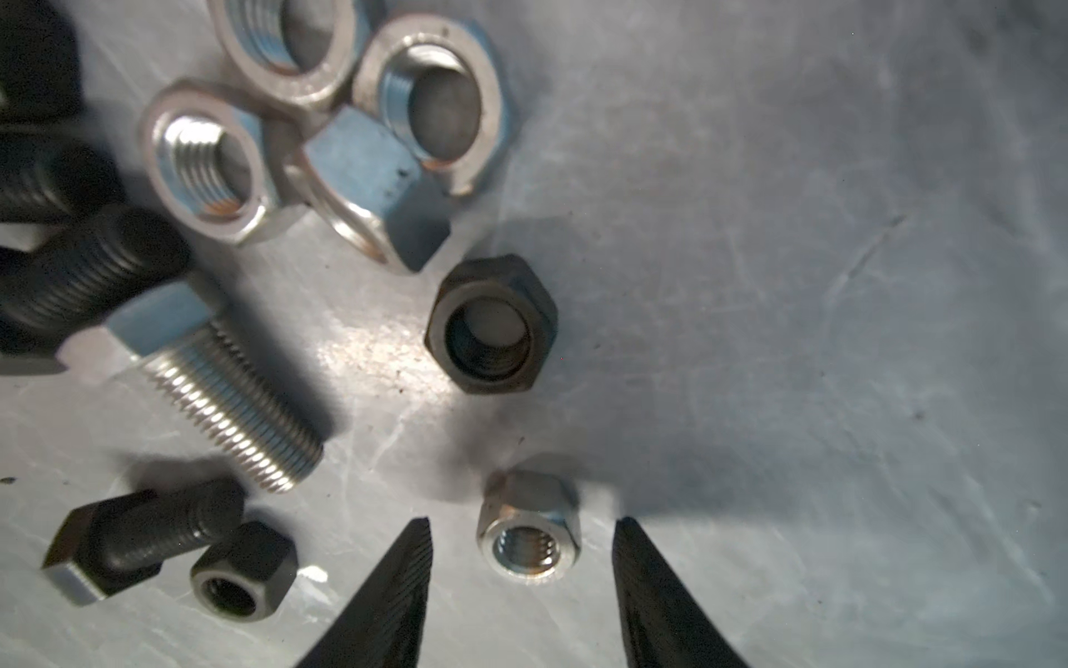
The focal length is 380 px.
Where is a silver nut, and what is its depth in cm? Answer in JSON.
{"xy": [528, 520], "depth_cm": 8.9}
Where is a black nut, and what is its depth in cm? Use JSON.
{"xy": [491, 330], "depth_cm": 8.4}
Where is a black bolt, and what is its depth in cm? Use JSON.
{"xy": [124, 251], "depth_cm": 7.0}
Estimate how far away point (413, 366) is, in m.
0.090
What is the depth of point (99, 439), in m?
0.109
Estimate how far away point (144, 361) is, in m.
0.070
